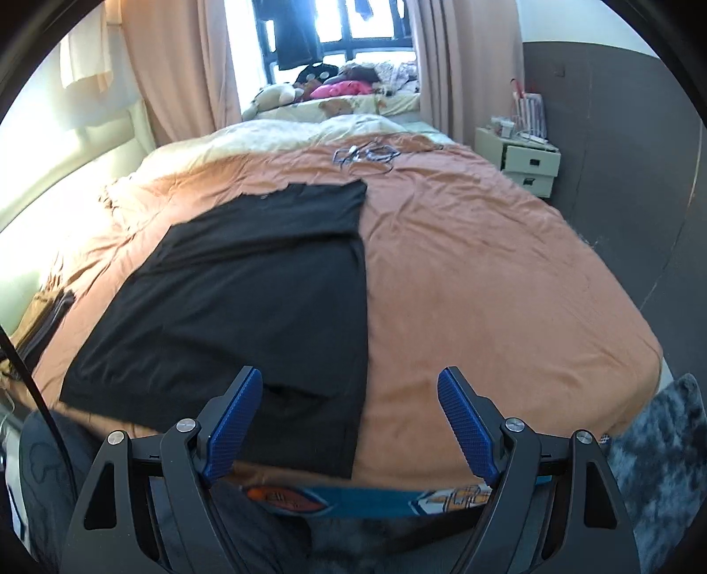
Between the point at (554,239) and the white nightstand near (526,164), the one more in the foreground is the point at (554,239).
The point at (440,251) lies at roughly 13.7 inches from the camera.
The point at (370,400) is at a depth of 7.7 inches.
The distance from the camera to the point at (245,111) is 53.0 inches.
The 3D distance between the point at (157,455) and the white nightstand near (526,164) comes to 62.5 inches.
Of the point at (157,455) and the point at (270,208), the more distant from the viewpoint is the point at (270,208).
The segment joining the point at (370,400) and the point at (270,208) has a length of 19.0 inches.
